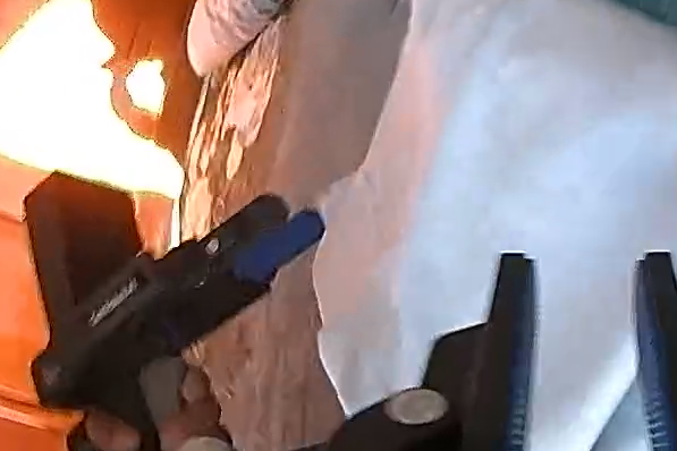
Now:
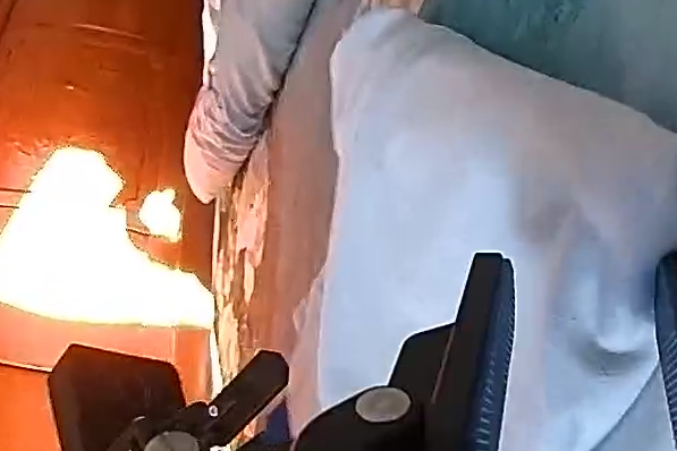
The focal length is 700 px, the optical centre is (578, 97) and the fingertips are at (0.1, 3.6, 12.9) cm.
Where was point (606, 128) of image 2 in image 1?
out of view
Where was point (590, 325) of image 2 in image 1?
out of view
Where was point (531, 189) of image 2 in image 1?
[673, 134]
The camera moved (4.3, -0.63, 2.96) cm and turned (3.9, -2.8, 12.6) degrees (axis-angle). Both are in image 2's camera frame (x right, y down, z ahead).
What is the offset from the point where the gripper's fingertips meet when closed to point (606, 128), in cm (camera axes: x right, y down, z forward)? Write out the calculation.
In image 1: out of view, so can't triangulate
Estimated depth ≈ 14.2 cm
Right of the camera = (x - centre x) × depth / focal length = (606 - 578) × 14.2 / 700 = 0.6 cm
Down from the camera = (y - centre y) × depth / focal length = (128 - 97) × 14.2 / 700 = 0.6 cm
From the fingertips = (right, down, depth) - fingertips = (0.6, 0.6, 14.2) - (0.1, 3.6, 12.9) = (0.5, -3.0, 1.3) cm
Is that point where the fingertips would close? no
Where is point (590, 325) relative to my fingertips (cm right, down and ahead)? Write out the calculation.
In image 1: out of view, so can't triangulate
Estimated depth ≈ 12.8 cm
Right of the camera = (x - centre x) × depth / focal length = (590 - 578) × 12.8 / 700 = 0.2 cm
Down from the camera = (y - centre y) × depth / focal length = (325 - 97) × 12.8 / 700 = 4.2 cm
From the fingertips = (right, down, depth) - fingertips = (0.2, 4.2, 12.8) - (0.1, 3.6, 12.9) = (0.1, 0.6, -0.1) cm
Is that point where the fingertips would close? yes
